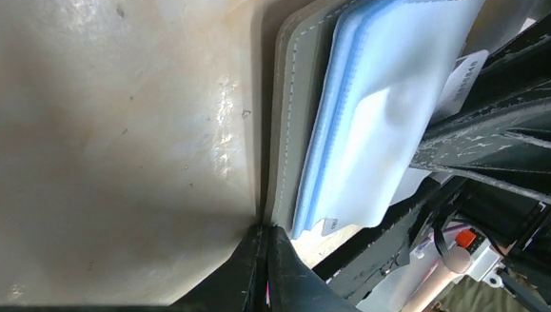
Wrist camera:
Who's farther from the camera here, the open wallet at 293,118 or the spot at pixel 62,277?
the open wallet at 293,118

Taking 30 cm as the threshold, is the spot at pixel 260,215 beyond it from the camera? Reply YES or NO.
NO

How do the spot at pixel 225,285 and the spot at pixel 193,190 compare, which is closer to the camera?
the spot at pixel 225,285

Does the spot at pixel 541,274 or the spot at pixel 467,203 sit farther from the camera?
the spot at pixel 467,203

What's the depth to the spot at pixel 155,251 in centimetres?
10.9 cm

